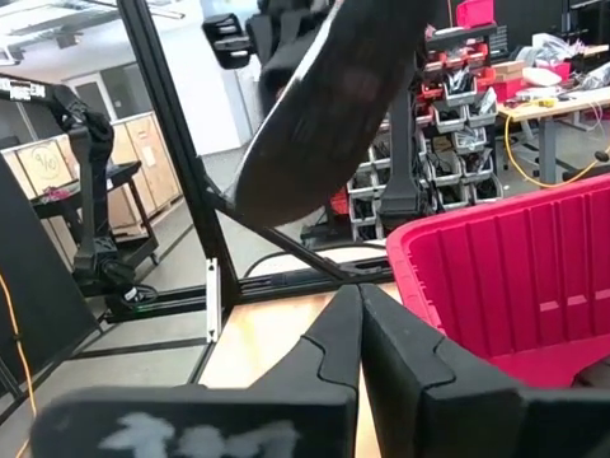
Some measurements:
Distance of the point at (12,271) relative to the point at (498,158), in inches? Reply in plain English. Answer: As the crow flies, the point at (498,158) to the point at (12,271) is 116 inches.
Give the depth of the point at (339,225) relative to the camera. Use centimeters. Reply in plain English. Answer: In camera coordinates, the point at (339,225) has a depth of 279 centimeters.
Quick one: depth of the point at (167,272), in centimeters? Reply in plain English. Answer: The camera sees the point at (167,272) at a depth of 307 centimeters.
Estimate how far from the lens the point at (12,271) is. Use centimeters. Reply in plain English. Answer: From the viewpoint of this photo, the point at (12,271) is 221 centimeters away.
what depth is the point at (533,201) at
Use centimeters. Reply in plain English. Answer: The distance from the camera to the point at (533,201) is 44 centimeters.
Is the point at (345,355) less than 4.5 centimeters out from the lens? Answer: Nope
